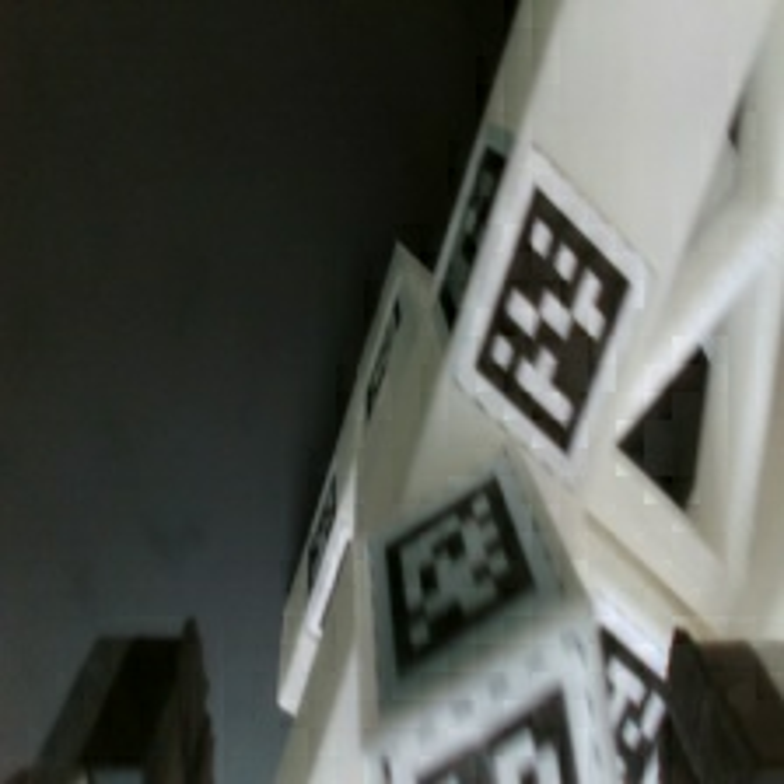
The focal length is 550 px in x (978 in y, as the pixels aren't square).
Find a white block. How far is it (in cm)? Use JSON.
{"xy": [484, 656], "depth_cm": 7.0}
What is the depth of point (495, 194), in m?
0.09
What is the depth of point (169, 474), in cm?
20.2
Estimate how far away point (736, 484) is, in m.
0.11
